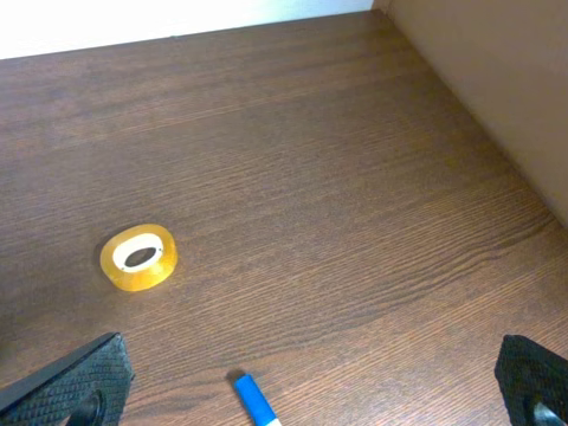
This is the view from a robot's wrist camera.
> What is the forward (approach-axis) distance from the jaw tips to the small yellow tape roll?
approx. 7.4 inches
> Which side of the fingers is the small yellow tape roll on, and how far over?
5.9 inches to the left
